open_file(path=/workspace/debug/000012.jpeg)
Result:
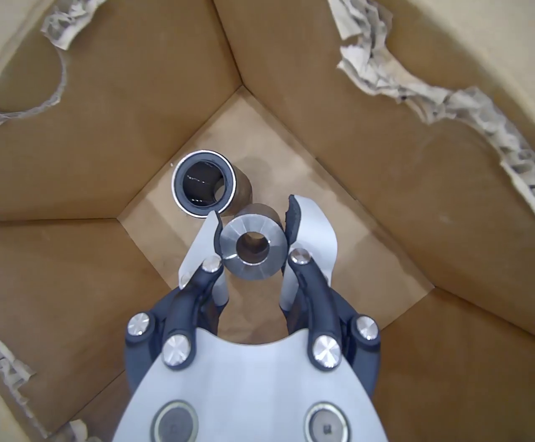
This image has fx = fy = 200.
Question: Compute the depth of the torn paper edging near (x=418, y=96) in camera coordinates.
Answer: 6.0 centimeters

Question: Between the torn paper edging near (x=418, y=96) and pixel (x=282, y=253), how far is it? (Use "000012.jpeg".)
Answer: 8.0 centimeters

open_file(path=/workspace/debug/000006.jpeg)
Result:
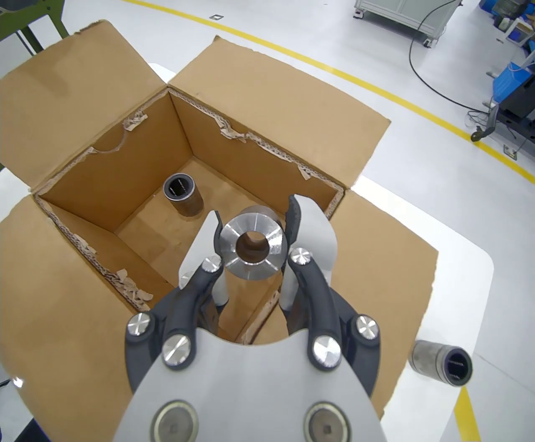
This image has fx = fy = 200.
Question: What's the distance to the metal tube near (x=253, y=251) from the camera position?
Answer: 10.1 centimeters

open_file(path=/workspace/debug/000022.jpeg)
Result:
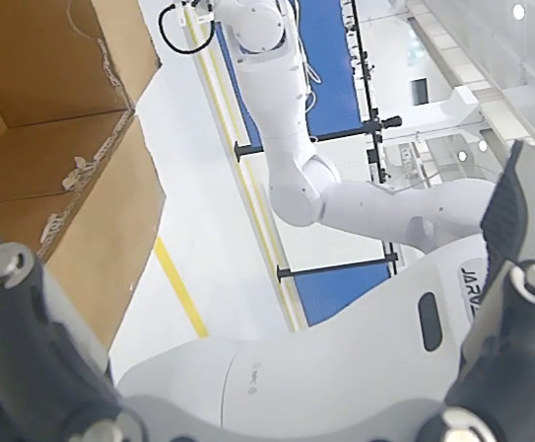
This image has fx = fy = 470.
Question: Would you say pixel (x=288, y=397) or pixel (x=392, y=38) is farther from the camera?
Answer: pixel (x=392, y=38)

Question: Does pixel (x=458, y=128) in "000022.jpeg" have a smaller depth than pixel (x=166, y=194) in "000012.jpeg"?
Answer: no

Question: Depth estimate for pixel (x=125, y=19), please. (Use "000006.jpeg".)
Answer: 203.2 centimeters

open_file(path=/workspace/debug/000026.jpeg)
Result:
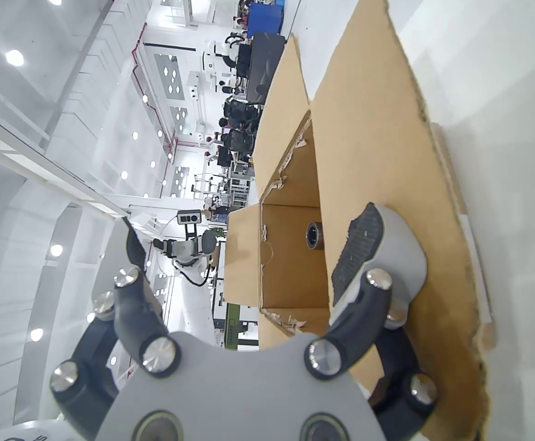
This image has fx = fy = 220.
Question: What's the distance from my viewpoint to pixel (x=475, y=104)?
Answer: 20.8 centimeters

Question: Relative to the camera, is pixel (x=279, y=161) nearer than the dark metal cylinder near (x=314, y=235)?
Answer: yes

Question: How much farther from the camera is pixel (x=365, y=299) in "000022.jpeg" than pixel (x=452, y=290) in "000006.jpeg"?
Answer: 28.0 centimeters

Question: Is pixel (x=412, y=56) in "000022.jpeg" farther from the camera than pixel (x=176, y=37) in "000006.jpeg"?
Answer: yes

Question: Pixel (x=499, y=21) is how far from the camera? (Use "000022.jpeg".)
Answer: 665.4 centimeters

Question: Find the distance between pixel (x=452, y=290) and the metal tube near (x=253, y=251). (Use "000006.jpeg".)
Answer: 44.7 centimeters

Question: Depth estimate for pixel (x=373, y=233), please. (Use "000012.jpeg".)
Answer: 19.2 centimeters

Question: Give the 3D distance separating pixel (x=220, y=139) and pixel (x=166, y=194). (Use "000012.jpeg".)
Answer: 8.8 centimeters

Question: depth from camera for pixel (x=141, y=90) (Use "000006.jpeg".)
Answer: 27.5 centimeters

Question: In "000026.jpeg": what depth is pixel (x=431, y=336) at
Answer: 8.5 centimeters

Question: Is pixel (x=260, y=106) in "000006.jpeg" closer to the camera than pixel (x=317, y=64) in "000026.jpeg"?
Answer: yes

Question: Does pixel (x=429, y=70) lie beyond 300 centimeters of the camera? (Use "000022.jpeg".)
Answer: yes

